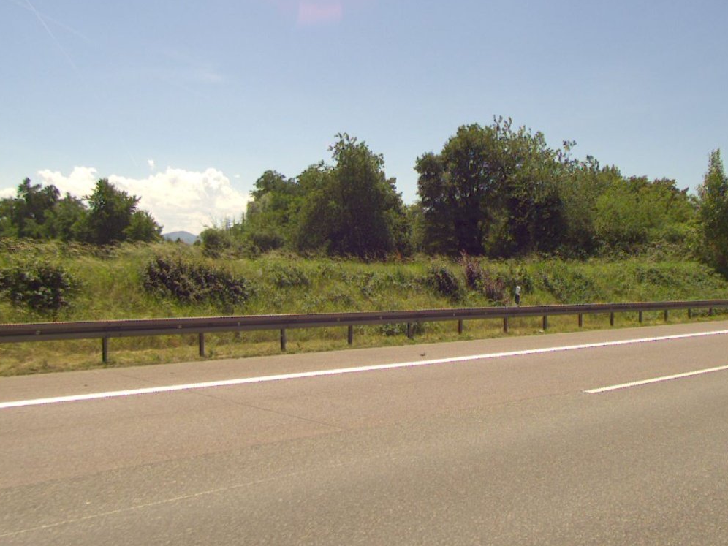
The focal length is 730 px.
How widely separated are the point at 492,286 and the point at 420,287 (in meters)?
3.03

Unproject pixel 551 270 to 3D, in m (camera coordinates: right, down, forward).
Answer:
(7.58, -0.09, 29.62)

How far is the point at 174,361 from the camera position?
13.0m

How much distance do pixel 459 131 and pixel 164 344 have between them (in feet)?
165

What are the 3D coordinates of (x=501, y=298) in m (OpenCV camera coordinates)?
(4.63, 0.82, 24.58)

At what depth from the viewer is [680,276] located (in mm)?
35550

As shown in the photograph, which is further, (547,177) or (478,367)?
(547,177)

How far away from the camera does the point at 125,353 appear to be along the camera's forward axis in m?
14.2

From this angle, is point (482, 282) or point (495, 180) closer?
point (482, 282)

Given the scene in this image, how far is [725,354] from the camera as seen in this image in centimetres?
1459

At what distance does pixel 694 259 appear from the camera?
134ft

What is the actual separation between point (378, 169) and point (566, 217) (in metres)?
20.1

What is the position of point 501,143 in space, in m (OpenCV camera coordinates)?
(10.79, -9.81, 57.55)

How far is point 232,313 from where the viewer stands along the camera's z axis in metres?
17.8

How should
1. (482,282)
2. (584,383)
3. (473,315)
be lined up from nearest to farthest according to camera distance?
(584,383) < (473,315) < (482,282)

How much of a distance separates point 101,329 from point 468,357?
22.1 ft

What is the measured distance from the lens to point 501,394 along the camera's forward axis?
9.44 m

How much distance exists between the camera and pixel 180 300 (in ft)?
57.1

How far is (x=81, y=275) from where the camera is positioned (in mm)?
16355

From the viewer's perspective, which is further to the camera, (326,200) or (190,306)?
(326,200)

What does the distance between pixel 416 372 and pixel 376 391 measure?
2156mm

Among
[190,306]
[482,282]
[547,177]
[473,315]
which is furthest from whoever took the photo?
[547,177]

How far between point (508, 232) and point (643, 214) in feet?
33.8
